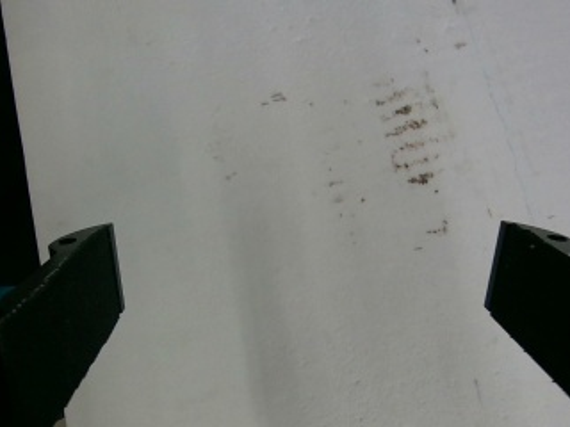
what is distance of the spot at column 173, row 290 to the camera
Give it in m. Digits only.
Answer: 0.226
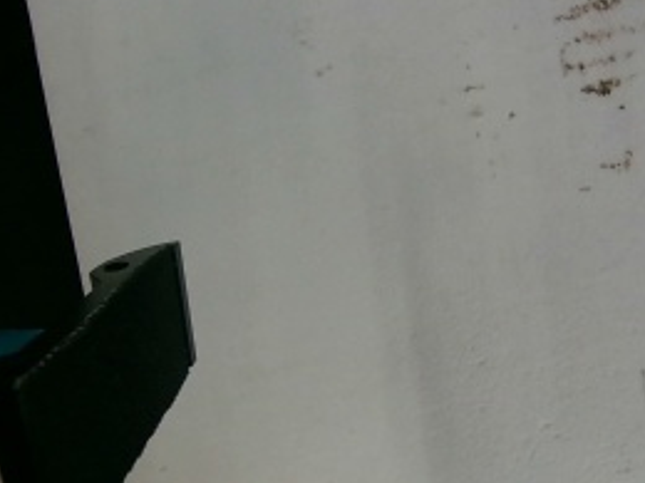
what is distance of the spot at column 529, row 105 to the camera
Give it in m. Digits only.
Answer: 0.219
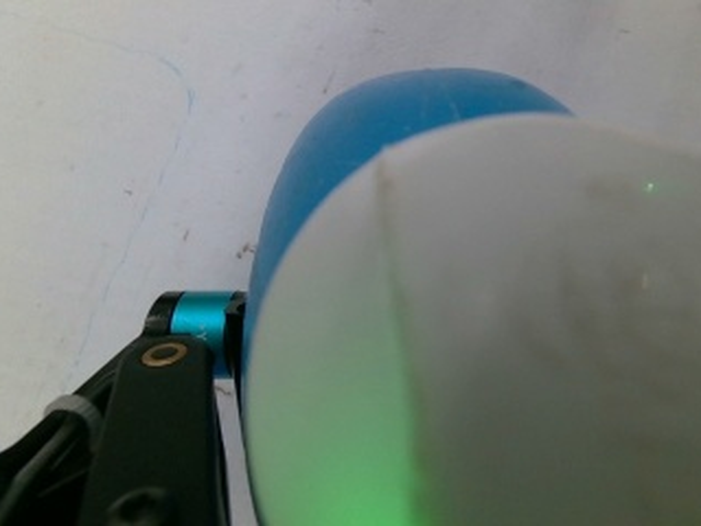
what is distance of the spot at column 150, row 502 to the camera
Give it in m. Digits only.
Answer: 0.056
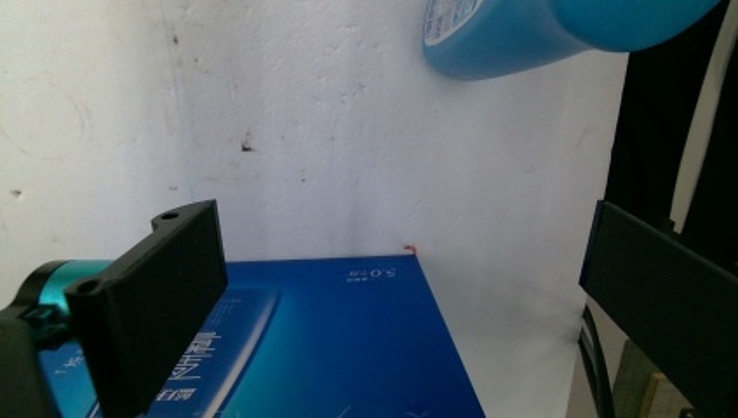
what is distance of the spot at column 301, row 37 to the camera
Give it in m. Digits only.
Answer: 0.234
